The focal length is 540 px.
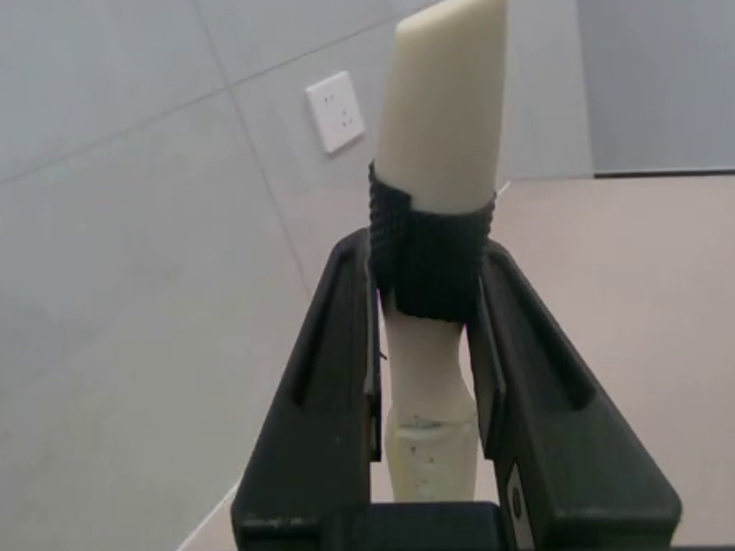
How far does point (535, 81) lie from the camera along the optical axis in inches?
44.66

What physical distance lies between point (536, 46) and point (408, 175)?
118.8 cm

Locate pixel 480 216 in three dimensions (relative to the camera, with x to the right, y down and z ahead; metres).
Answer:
(0.018, -0.010, 0.088)

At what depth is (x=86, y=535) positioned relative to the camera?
46.0cm

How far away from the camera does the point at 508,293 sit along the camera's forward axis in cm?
9.3

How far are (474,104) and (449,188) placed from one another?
13 mm

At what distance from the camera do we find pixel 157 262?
0.490 m

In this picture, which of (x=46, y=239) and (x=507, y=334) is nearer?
(x=507, y=334)

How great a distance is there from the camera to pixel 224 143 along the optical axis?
1.758 feet

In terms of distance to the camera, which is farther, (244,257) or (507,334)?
(244,257)

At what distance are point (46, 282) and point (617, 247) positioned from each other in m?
0.743

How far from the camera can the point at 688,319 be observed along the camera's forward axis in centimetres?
62.7

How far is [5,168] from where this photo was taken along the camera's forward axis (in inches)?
15.17

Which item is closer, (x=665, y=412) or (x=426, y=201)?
(x=426, y=201)

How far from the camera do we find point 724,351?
22.38 inches

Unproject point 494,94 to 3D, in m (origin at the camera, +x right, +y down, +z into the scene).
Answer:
(0.019, -0.027, 0.078)

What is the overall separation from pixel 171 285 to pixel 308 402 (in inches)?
18.31
